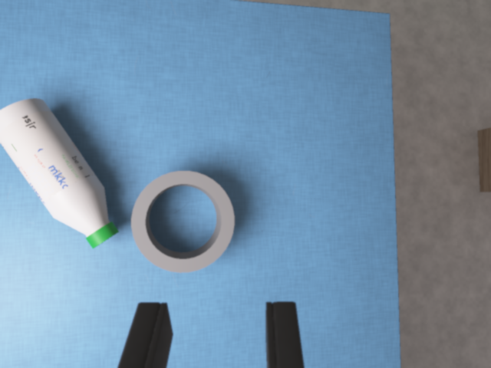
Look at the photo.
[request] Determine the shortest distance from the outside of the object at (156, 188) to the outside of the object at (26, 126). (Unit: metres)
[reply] roughly 0.016 metres
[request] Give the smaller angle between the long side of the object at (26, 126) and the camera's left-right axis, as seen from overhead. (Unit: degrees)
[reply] roughly 56°
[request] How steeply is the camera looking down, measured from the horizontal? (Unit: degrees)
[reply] roughly 79°
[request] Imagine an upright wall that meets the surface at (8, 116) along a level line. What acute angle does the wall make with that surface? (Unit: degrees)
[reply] roughly 85°
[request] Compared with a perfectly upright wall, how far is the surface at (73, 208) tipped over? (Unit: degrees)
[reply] roughly 63°
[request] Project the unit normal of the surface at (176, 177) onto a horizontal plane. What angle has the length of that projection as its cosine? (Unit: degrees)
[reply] roughly 90°
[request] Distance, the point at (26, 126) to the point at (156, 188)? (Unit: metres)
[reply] roughly 0.131 metres
